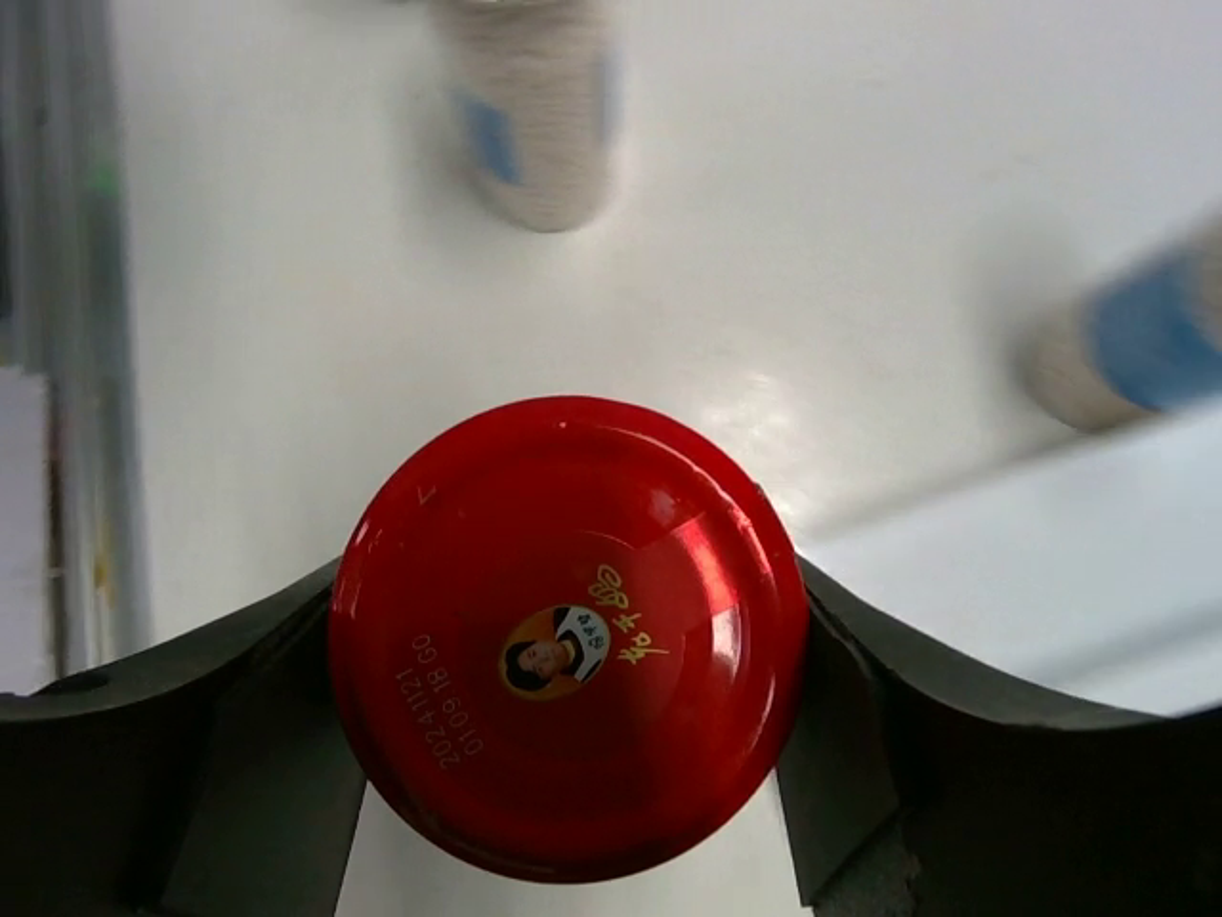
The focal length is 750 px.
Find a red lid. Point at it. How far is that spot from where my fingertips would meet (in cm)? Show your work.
Where the fingertips would meet: pixel (579, 553), depth ~ 14.9 cm
Red lid: pixel (569, 574), depth ~ 9.7 cm
Forward = object depth - fingertip depth = 9.7 - 14.9 = -5.2 cm
Right of the fingertips ~ 0.1 cm
Down from the fingertips ~ -0.3 cm
Distance = sqrt(forward**2 + right**2 + down**2) = sqrt((-5.2)**2 + 0.1**2 + (-0.3)**2) = 5.2 cm
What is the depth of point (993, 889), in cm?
6.3
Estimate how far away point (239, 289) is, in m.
0.328
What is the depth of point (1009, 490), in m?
0.306
